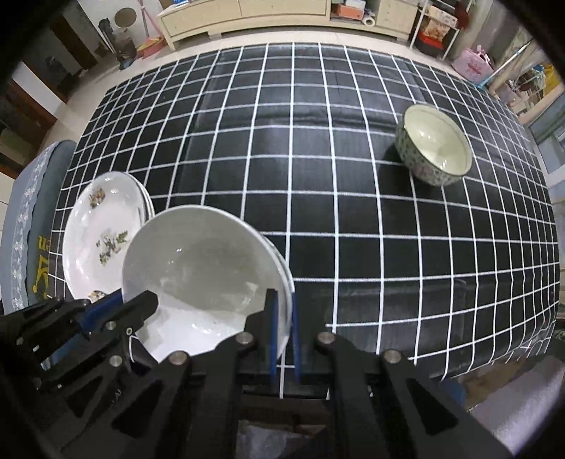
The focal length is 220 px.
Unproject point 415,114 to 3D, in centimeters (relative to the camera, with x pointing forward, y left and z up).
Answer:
(20.0, -16.4, 15.6)

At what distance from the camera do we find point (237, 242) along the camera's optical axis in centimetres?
15.0

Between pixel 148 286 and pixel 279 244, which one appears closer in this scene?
pixel 148 286

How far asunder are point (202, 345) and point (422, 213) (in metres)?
0.274

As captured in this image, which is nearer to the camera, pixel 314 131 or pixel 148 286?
pixel 148 286

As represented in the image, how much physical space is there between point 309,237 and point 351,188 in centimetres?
7.6

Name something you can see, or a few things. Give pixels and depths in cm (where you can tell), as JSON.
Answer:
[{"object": "grey cushioned chair", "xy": [31, 211]}, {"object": "white grid", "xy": [300, 176], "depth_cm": 24.3}, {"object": "small patterned bowl", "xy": [436, 151], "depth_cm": 22.8}, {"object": "large plain white bowl", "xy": [201, 254], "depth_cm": 15.7}]

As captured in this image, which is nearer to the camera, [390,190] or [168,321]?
[168,321]

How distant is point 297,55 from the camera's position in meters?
0.294

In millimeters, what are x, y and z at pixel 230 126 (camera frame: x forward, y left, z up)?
(265, 74, 156)

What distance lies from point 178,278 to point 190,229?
4.9 cm

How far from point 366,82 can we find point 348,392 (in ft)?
1.310

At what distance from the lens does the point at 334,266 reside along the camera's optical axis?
22.2 centimetres

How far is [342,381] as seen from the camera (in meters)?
0.055

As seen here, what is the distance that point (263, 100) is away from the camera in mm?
272

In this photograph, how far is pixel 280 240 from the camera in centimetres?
23.0

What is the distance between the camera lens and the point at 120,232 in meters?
0.232

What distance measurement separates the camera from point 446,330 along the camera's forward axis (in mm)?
194
